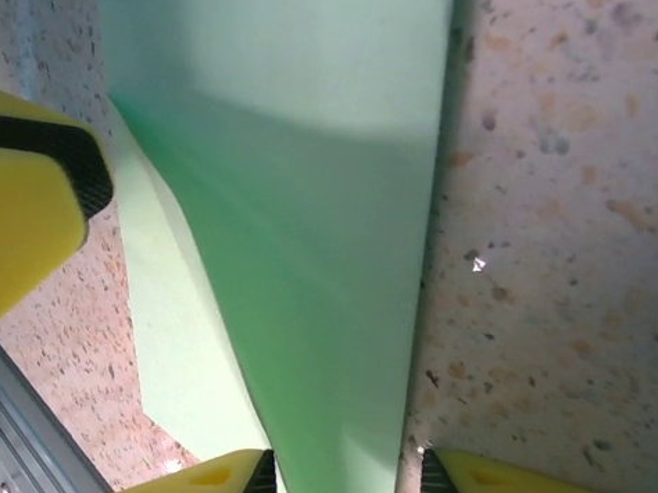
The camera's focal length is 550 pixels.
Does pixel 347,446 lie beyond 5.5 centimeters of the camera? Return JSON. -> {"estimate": true}
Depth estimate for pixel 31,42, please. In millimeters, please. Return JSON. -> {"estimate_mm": 155}
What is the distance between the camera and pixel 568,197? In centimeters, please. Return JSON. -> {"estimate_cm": 6.5}
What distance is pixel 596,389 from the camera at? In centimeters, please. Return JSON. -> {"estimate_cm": 6.9}
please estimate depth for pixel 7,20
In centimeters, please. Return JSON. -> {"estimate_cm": 16.2}
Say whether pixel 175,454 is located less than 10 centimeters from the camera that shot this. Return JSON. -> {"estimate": false}
